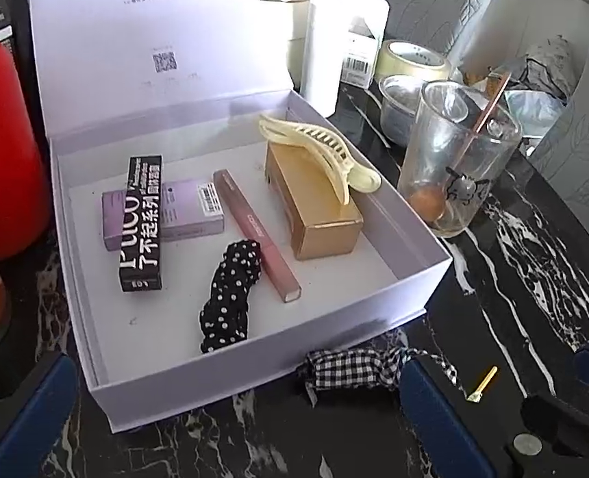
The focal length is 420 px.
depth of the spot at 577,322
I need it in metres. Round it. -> 0.31 metres from the camera.
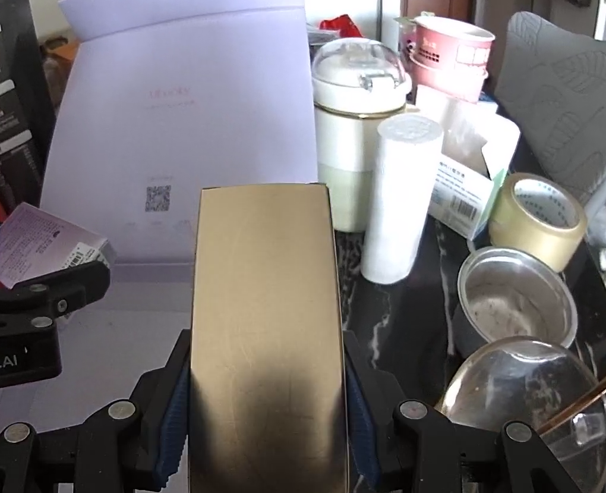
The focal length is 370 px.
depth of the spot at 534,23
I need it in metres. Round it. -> 0.50 metres from the camera.
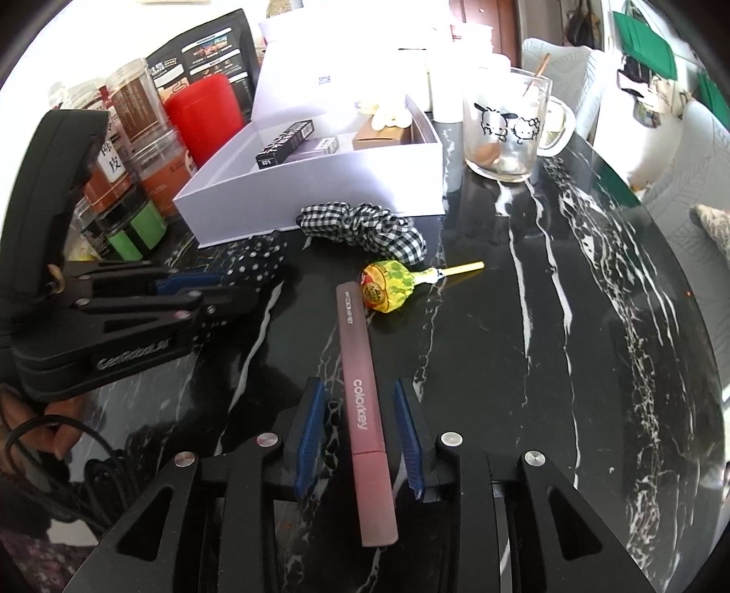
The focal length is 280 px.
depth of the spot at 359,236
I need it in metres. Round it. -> 0.17 metres from the camera.
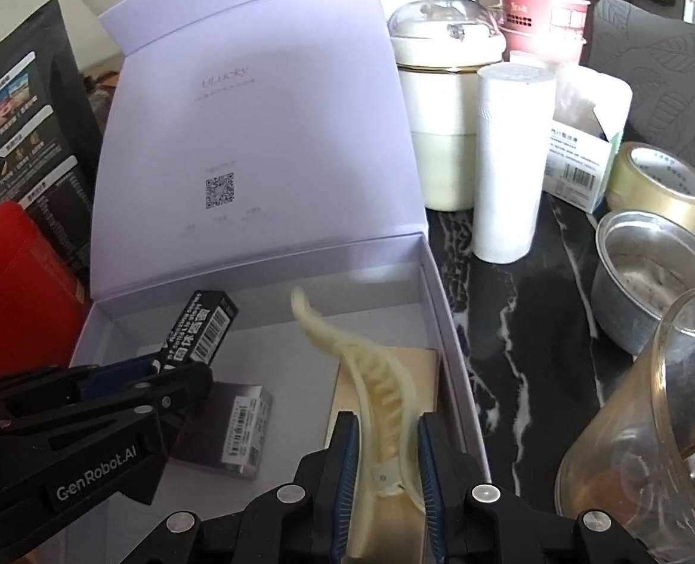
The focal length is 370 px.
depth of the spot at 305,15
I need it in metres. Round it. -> 0.22 metres from the camera.
